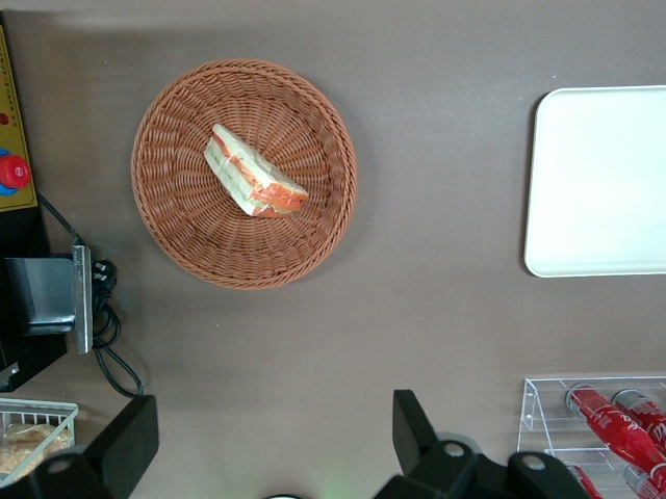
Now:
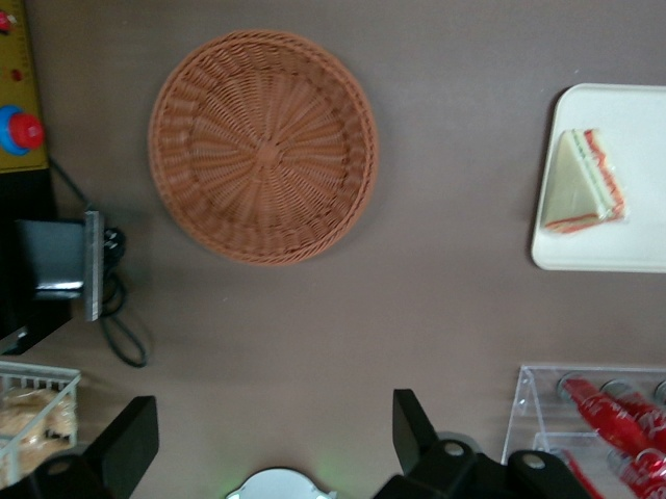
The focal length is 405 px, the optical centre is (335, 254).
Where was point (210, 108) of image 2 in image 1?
[191, 138]
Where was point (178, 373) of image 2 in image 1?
[175, 402]
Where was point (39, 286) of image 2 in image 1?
[31, 321]
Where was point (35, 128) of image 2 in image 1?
[22, 168]
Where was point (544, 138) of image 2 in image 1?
[528, 145]
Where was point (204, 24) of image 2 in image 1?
[181, 57]
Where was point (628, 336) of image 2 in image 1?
[635, 342]
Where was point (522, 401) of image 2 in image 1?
[529, 416]
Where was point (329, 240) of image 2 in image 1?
[315, 261]
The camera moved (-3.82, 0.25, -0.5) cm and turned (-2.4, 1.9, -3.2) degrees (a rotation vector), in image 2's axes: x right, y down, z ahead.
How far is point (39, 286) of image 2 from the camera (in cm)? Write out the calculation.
In image 1: (31, 321)
Lens distortion: small
Corrected for the turn = (31, 321) rotated by (2.4, -1.9, 3.2) degrees = (8, 287)
Disparity in x = 8 - 39 = -31 px
Pixels from centre = 8 - 335 = -327 px
Depth = (focal length × move right - pixels from centre × move ahead) / disparity = (405 × (-3.82) - (-327) × (-0.5)) / (-31) = (-1547.1 - 163.5) / (-31) = -1710.6 / (-31) = 55.2 cm
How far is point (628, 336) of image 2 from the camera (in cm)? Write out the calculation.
In image 1: (635, 342)
Lens distortion: small
Corrected for the turn = (635, 342) rotated by (2.4, -1.9, 3.2) degrees = (607, 338)
Disparity in x = 607 - 628 = -21 px
Pixels from centre = 607 - 335 = 272 px
Depth = (focal length × move right - pixels from centre × move ahead) / disparity = (405 × (-3.82) - 272 × (-0.5)) / (-21) = (-1547.1 - (-136)) / (-21) = -1411.1 / (-21) = 67.2 cm
